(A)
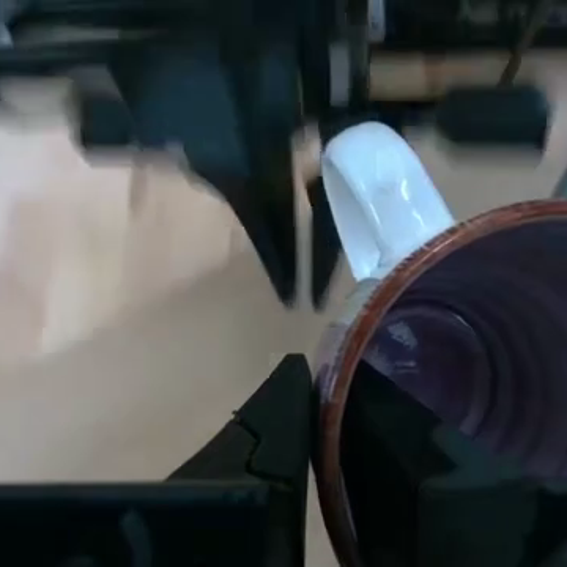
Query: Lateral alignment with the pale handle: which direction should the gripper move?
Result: right
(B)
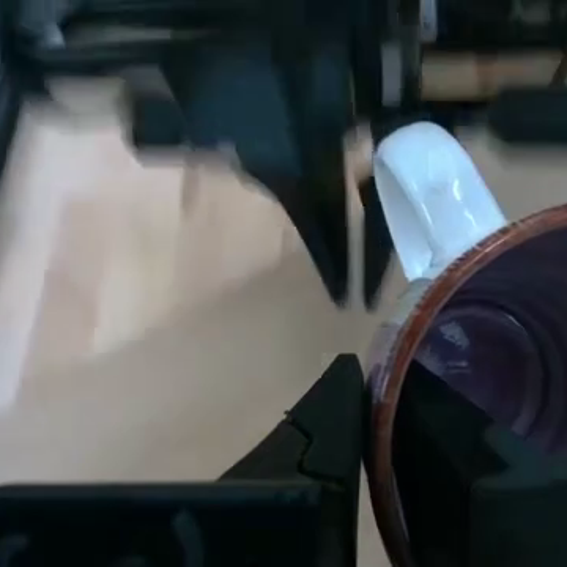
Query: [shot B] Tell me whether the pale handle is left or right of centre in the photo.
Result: right
